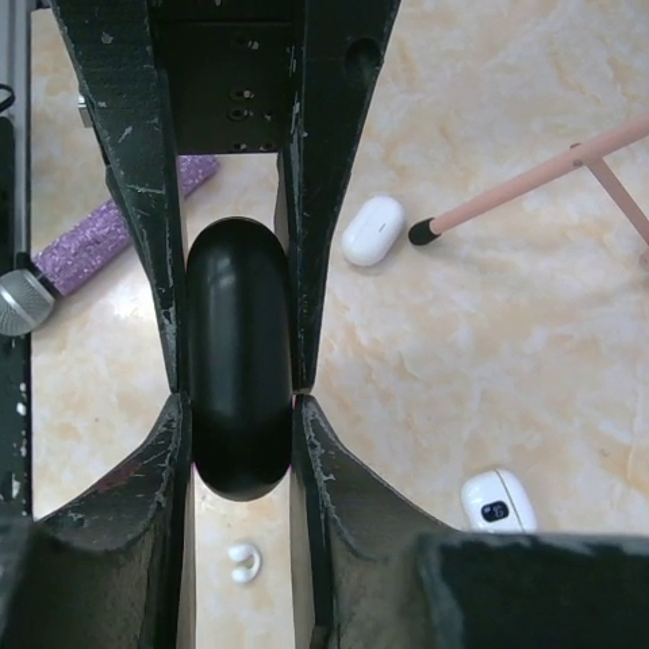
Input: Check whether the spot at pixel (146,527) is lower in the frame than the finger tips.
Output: Yes.
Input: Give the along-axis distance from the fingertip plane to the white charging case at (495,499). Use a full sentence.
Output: Projected onto the approach axis, the distance from the fingertips to the white charging case at (495,499) comes to 92 mm.
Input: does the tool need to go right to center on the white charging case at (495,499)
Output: Yes
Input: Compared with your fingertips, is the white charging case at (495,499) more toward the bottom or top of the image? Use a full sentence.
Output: The white charging case at (495,499) is nearer the bottom of the image than the fingertips.
